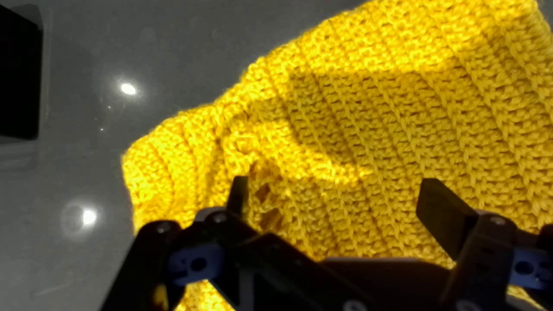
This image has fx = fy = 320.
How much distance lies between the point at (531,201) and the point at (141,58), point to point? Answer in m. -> 0.284 metres
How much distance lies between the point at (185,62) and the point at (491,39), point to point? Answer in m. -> 0.208 metres
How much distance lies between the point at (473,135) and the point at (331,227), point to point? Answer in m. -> 0.094 metres
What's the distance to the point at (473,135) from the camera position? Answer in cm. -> 17.5 centimetres
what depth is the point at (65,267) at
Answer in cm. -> 25.8 centimetres
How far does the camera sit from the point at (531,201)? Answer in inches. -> 6.4 inches
